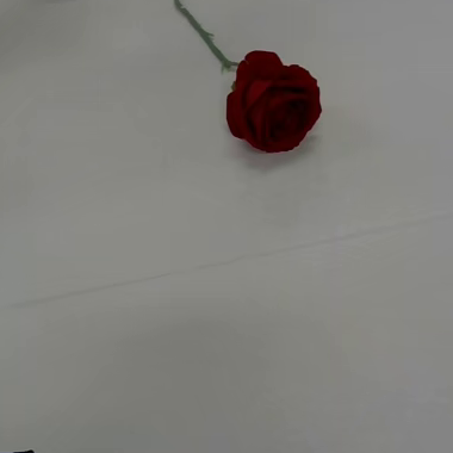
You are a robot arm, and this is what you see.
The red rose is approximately 8 centimeters in width.
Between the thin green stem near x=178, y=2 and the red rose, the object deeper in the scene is the thin green stem.
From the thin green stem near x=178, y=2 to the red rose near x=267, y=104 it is 26 centimeters.
